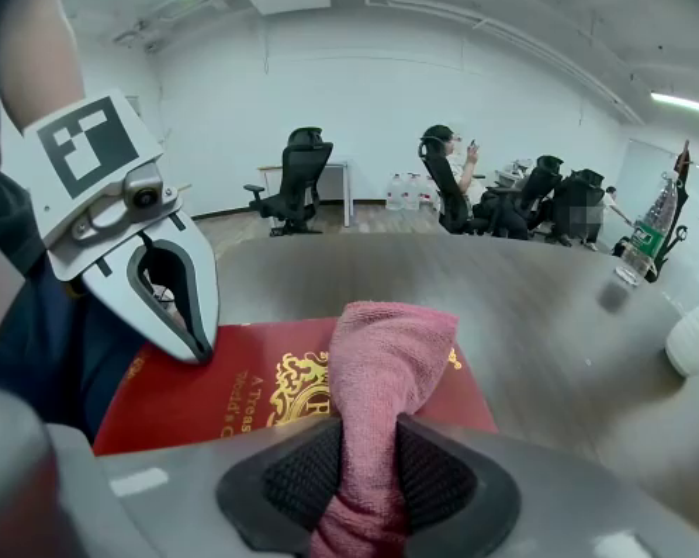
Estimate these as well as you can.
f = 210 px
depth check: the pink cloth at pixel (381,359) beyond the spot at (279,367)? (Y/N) N.
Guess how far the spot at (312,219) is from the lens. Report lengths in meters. Measured from the camera, the spot at (312,219) is 2.733 m away.
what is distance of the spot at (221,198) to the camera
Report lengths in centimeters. The z-distance from the camera to the spot at (221,198) is 308.0 cm.
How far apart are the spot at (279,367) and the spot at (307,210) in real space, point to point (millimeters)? The straight-line distance between the spot at (279,367) and the spot at (307,210) is 1922 mm.
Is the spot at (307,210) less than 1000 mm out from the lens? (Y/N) N.
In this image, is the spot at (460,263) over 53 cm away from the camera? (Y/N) N.
